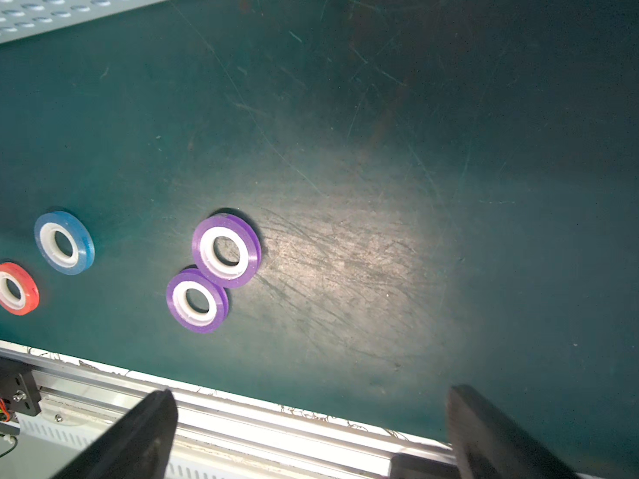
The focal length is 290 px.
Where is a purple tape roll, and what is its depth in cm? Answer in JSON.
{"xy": [224, 225], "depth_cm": 21.1}
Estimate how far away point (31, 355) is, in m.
0.329
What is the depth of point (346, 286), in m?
0.211
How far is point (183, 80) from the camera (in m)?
0.191
